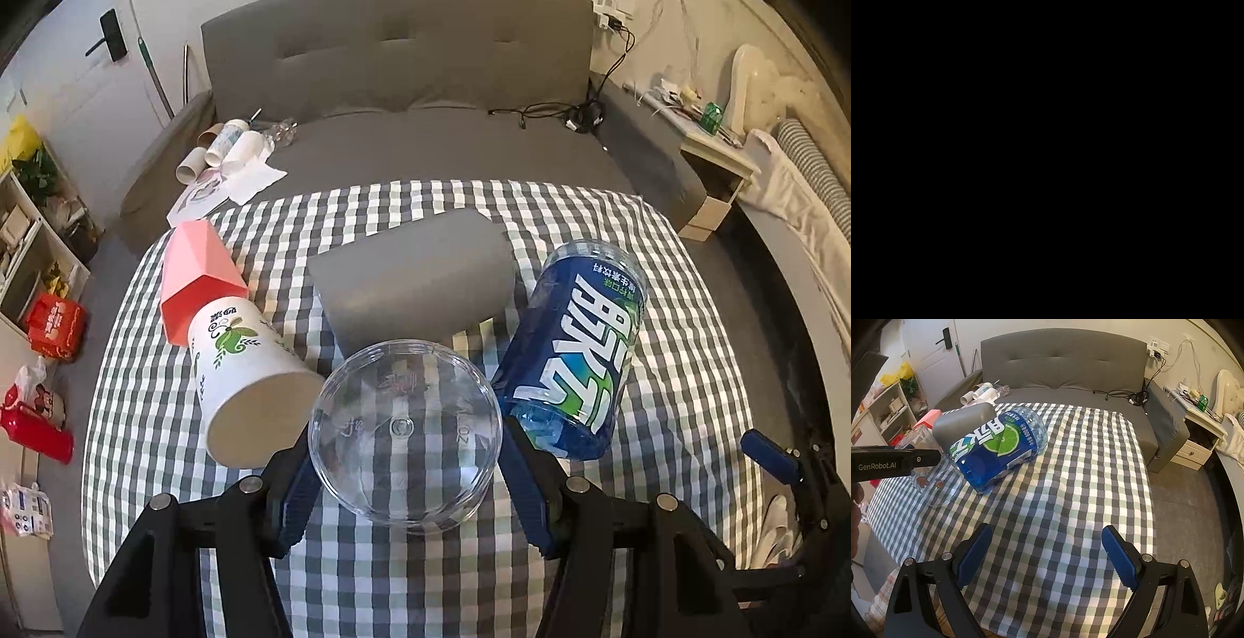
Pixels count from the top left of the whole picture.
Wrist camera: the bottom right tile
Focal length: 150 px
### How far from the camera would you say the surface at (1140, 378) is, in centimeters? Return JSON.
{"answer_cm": 64.5}

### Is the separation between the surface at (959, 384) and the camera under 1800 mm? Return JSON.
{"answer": true}

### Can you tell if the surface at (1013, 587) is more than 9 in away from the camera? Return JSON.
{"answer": false}

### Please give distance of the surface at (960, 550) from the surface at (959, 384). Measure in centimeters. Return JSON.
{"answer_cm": 116.5}

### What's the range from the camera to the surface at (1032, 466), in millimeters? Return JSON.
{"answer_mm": 199}

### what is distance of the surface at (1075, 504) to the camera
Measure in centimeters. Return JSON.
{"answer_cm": 16.6}

